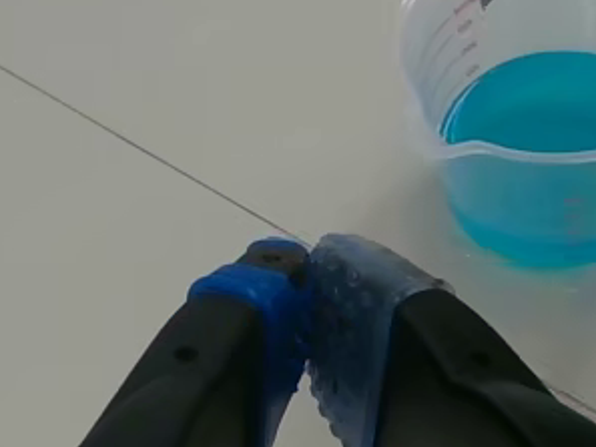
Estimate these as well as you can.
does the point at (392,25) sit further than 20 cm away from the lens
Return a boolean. true
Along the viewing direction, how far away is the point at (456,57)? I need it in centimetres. 28.9 cm
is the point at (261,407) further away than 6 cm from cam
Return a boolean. true
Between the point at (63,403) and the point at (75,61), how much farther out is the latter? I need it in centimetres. 8.9 cm
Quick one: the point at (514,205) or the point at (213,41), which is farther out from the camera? the point at (213,41)
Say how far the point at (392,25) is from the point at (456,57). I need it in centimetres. 7.5 cm
